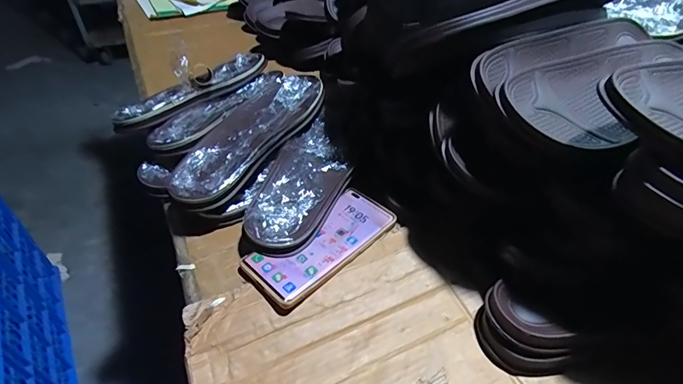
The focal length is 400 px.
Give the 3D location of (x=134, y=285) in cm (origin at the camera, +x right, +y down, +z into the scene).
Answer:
(-67.1, 30.3, 131.5)

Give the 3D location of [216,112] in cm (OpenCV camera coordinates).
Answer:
(-16.6, -10.5, 53.5)

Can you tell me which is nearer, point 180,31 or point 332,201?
point 332,201

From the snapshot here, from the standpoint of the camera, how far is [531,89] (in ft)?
1.114

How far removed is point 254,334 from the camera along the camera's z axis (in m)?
0.365

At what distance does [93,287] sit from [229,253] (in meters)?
1.146

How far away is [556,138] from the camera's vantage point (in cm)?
31.6

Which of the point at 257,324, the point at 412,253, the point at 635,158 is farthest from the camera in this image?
the point at 412,253

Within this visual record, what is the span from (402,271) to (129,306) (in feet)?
3.914

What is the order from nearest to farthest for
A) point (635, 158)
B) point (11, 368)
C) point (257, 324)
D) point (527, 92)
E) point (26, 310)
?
point (635, 158), point (527, 92), point (257, 324), point (11, 368), point (26, 310)

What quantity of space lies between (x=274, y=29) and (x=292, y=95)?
0.248 metres

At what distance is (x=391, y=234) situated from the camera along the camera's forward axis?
1.459 feet

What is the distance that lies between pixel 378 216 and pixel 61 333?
118.3 cm

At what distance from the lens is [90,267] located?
53.47 inches

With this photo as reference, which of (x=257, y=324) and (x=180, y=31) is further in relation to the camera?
(x=180, y=31)

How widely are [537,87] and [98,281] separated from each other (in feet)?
4.707

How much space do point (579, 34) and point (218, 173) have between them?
0.397 m

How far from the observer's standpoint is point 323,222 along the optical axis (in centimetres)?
44.0

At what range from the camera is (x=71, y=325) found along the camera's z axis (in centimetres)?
126.3

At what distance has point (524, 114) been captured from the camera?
321 millimetres

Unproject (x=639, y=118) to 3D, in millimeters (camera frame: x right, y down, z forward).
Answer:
(202, -49, 266)

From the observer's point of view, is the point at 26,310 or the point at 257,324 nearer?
the point at 257,324

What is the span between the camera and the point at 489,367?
352mm
